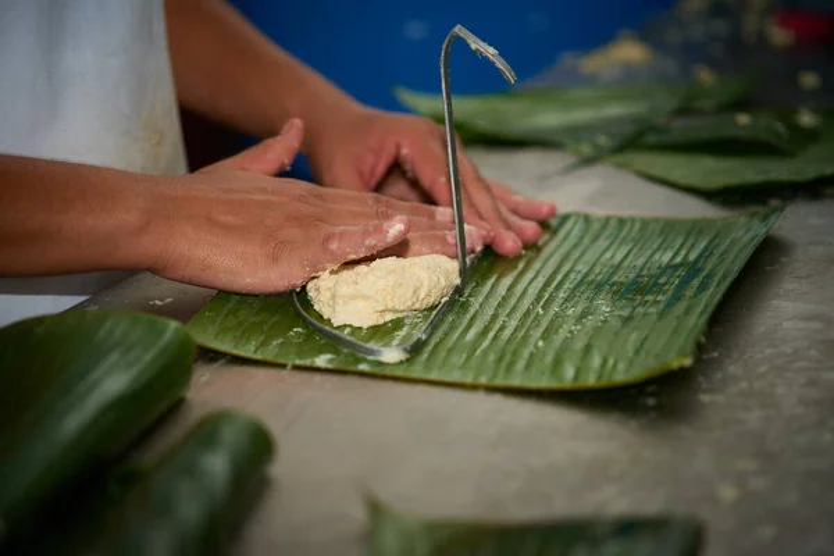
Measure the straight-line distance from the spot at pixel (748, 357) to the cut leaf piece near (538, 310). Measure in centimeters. My estimate is 13 centimeters.
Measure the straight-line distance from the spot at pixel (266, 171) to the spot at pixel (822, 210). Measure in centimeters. My estimate is 42 centimeters.
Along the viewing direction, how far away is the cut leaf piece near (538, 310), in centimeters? It's roughly 83 centimeters from the lens.
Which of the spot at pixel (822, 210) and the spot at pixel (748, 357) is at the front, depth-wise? That would be the spot at pixel (748, 357).
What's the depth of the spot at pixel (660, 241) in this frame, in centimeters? Looks like 92 centimeters.
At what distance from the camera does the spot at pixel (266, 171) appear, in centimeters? Roughly 93 centimeters from the viewpoint.
